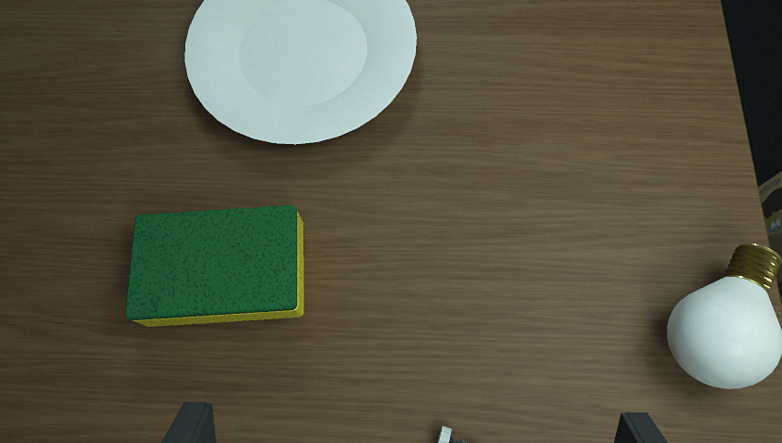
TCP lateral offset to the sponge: 11 centimetres left
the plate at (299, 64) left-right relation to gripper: left
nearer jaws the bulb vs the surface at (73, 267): the bulb
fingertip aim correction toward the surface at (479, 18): 7 centimetres right / 7 centimetres up
